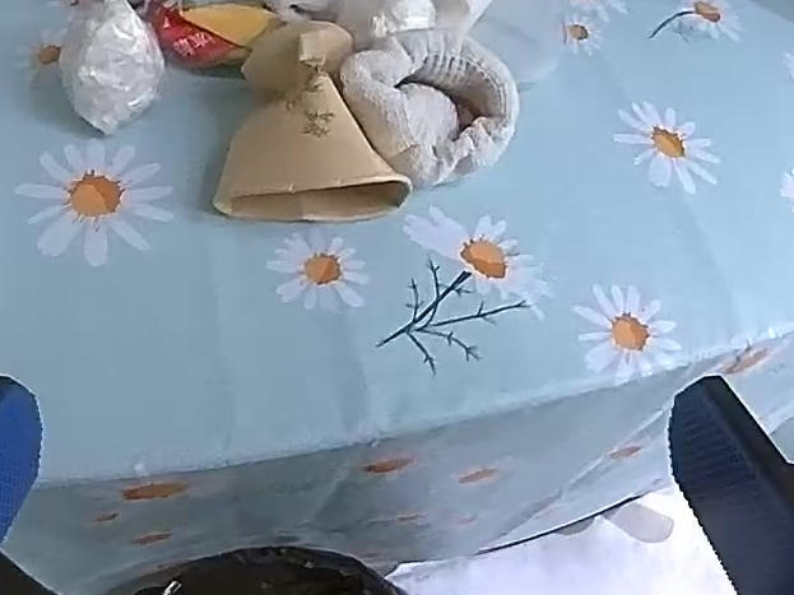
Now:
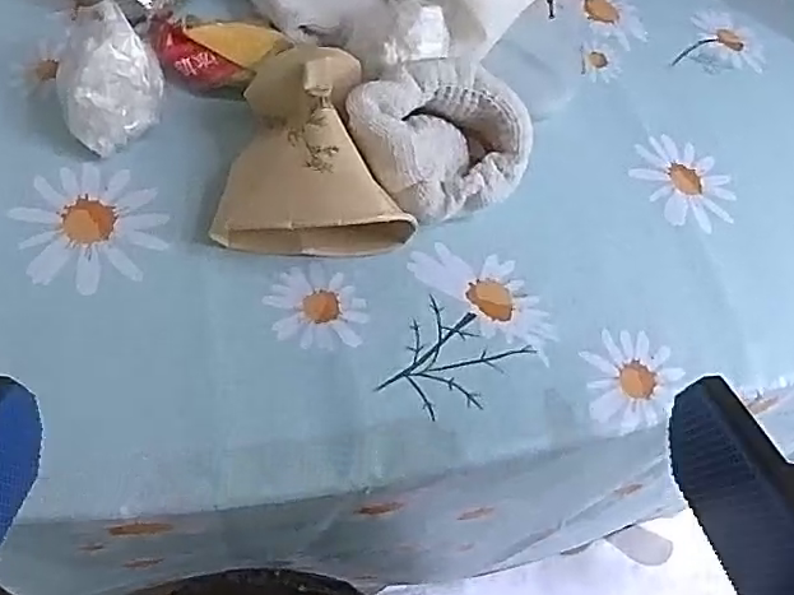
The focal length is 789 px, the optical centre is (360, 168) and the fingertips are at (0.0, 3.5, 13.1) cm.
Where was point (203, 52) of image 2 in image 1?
[199, 33]
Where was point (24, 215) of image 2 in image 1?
[32, 192]
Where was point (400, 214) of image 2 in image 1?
[395, 175]
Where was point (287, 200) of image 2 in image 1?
[288, 166]
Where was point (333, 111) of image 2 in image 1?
[328, 79]
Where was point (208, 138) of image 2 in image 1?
[208, 114]
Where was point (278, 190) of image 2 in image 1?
[278, 157]
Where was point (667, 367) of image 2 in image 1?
[657, 320]
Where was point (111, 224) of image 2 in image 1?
[117, 197]
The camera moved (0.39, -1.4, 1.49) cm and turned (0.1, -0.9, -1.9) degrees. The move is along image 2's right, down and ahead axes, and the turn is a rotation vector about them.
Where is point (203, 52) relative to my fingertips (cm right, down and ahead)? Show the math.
Match in image 1: (199, 33)
Lens distortion: too large to triangulate
Depth by eye ≈ 36.8 cm
Right of the camera ≈ -7.5 cm
Down from the camera ≈ -5.5 cm
From the fingertips = (right, down, depth) - fingertips = (-7.5, -5.5, 36.8) - (0.0, 3.5, 13.1) = (-7.5, -9.0, 23.7) cm
Between the fingers? no
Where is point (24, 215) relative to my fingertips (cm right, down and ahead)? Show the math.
Match in image 1: (32, 192)
Lens distortion: too large to triangulate
Depth by eye ≈ 31.3 cm
Right of the camera ≈ -14.3 cm
Down from the camera ≈ 2.0 cm
From the fingertips = (right, down, depth) - fingertips = (-14.3, 2.0, 31.3) - (0.0, 3.5, 13.1) = (-14.3, -1.5, 18.2) cm
Between the fingers? no
